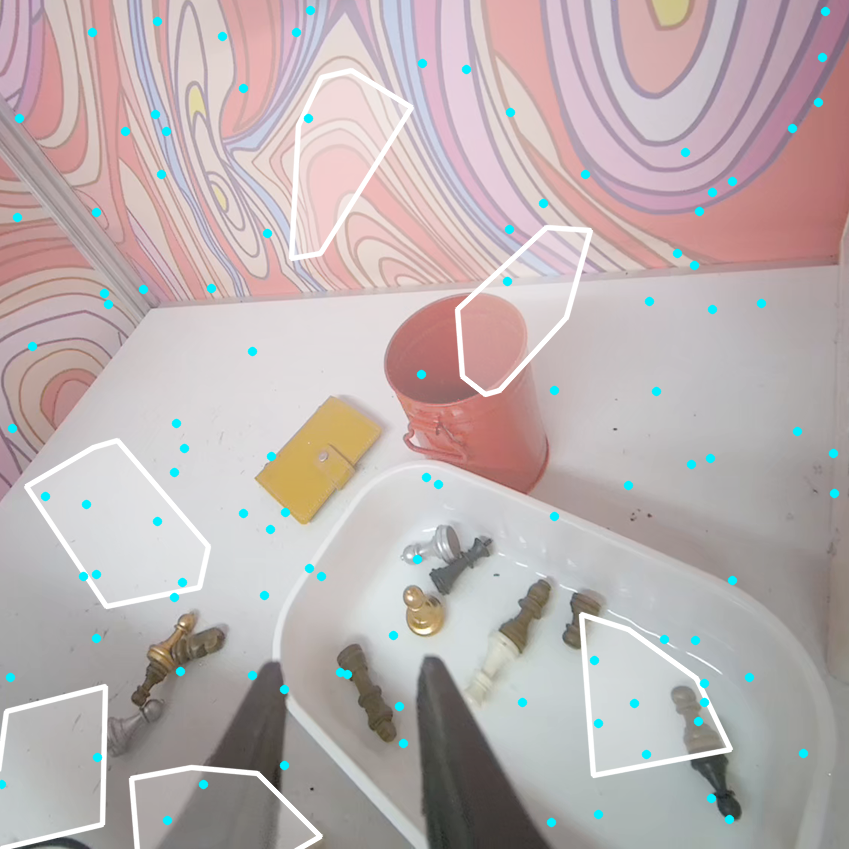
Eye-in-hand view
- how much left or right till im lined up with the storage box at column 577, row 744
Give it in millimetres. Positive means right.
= 120
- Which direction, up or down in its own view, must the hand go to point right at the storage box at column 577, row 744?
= down
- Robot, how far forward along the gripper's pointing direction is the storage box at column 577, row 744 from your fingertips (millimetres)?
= 104
